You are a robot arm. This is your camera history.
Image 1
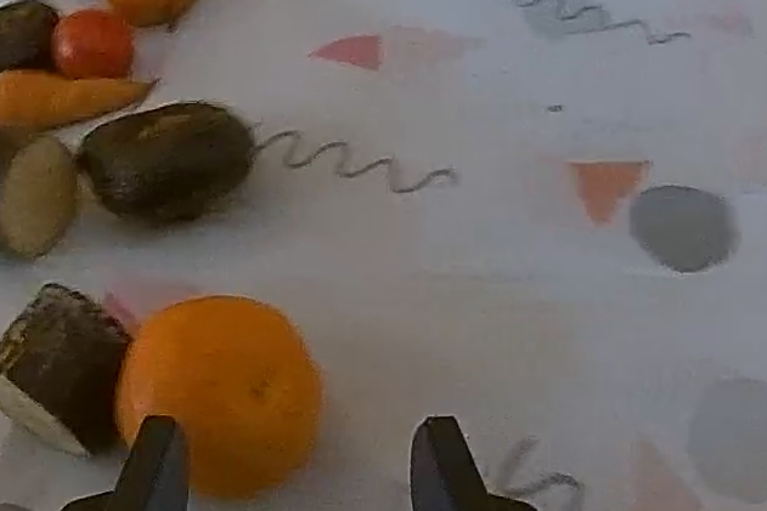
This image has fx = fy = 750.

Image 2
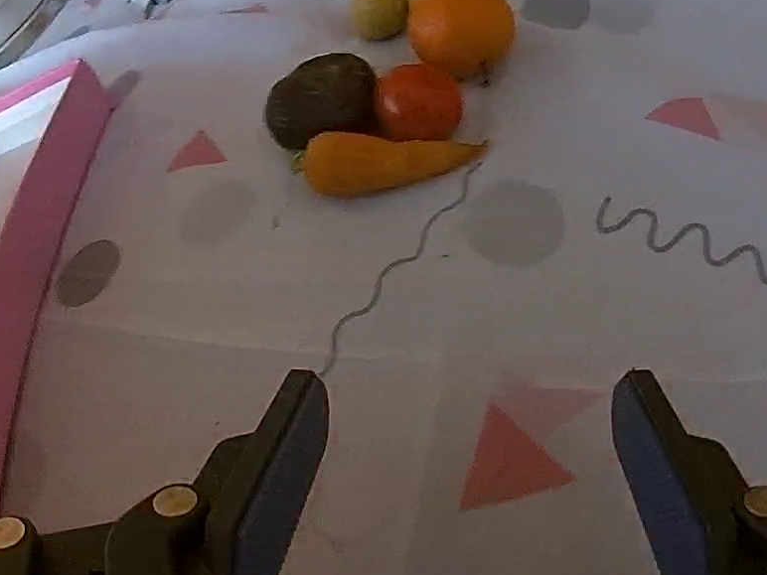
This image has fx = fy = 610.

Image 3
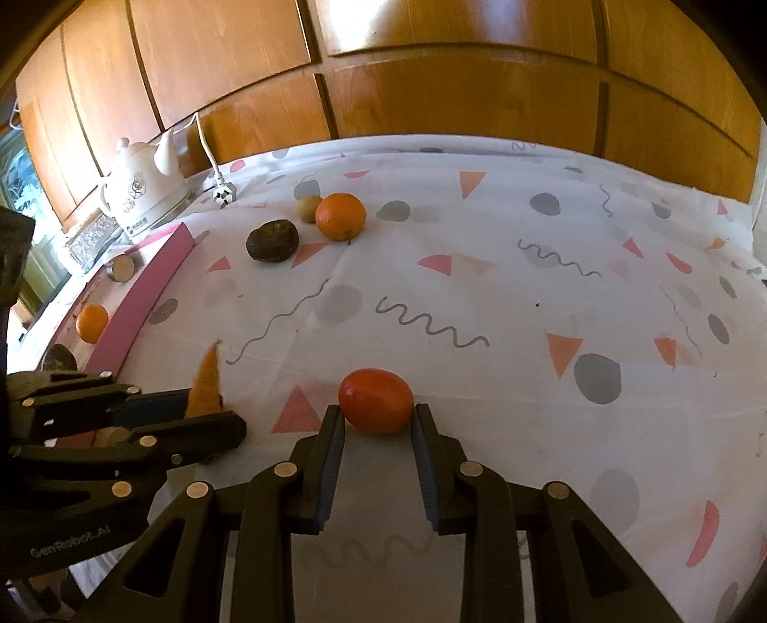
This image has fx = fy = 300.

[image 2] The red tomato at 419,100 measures three centimetres across.
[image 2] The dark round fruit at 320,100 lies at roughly twenty-one centimetres from the camera.
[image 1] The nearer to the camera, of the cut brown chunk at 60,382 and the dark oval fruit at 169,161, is the cut brown chunk.
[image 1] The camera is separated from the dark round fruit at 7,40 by twenty-five centimetres.
